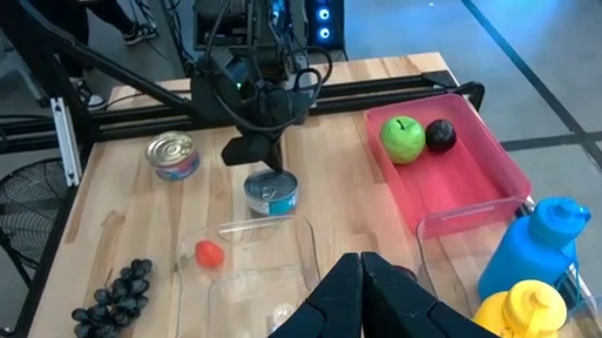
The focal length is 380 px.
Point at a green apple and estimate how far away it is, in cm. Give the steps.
Position in the image: (404, 134)
Edge pixels: (393, 117), (414, 159)
Span in pixels = sqrt((414 - 393)**2 + (159 - 117)**2) = 47 px
Actual span ~ 7.9 cm
Distance = focal length * actual span / span in pixels = 380 * 7.9 / 47 = 63.9 cm
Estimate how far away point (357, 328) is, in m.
0.07
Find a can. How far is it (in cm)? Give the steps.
Position in the image: (171, 153)
Edge pixels: (153, 165), (193, 145)
Span in pixels = sqrt((193 - 153)**2 + (165 - 145)**2) = 45 px
Actual span ~ 7.4 cm
Distance = focal length * actual span / span in pixels = 380 * 7.4 / 45 = 62.5 cm
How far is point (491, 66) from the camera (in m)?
2.45
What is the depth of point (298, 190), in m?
0.66
